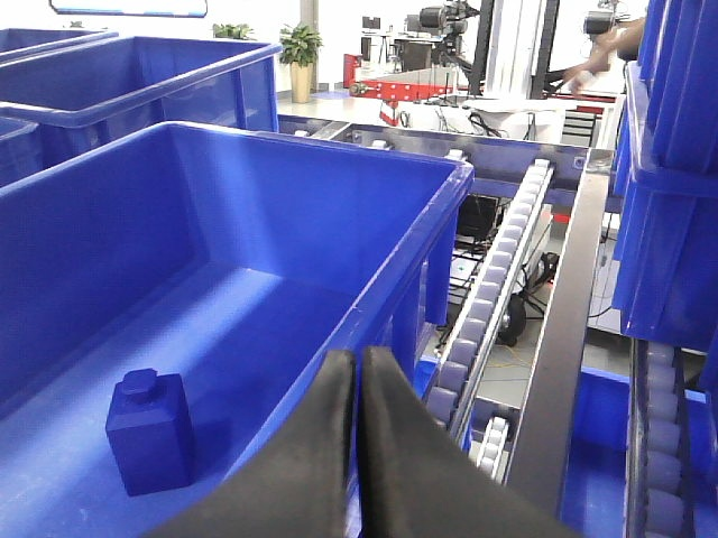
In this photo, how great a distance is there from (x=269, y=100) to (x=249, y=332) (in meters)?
0.606

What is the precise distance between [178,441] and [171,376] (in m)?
0.047

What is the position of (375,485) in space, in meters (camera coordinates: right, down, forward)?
(0.002, 0.032, 0.076)

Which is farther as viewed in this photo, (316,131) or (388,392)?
(316,131)

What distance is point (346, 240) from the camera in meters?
0.572

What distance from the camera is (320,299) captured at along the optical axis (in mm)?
614

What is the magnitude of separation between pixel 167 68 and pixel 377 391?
1.138 m

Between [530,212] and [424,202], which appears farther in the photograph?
[530,212]

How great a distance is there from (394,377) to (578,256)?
2.143 feet

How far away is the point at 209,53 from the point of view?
3.485 feet

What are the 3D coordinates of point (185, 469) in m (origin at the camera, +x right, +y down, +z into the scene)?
(-0.124, 0.157, 0.400)

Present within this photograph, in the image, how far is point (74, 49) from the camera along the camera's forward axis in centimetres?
99.1

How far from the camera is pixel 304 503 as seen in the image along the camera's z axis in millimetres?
65

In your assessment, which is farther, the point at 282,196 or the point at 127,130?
the point at 127,130

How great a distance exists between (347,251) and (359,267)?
0.069 ft

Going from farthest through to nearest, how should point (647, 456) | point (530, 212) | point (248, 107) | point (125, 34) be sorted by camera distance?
1. point (125, 34)
2. point (248, 107)
3. point (530, 212)
4. point (647, 456)

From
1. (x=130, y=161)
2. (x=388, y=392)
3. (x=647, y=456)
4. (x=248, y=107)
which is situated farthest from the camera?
(x=248, y=107)

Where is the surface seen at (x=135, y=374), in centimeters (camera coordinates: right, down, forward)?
(-15.7, 8.7, 39.1)

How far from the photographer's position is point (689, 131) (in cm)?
44.3

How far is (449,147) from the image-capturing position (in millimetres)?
1043

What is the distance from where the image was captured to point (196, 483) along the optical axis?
413mm

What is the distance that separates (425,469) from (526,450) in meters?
0.389

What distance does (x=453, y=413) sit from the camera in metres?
0.479
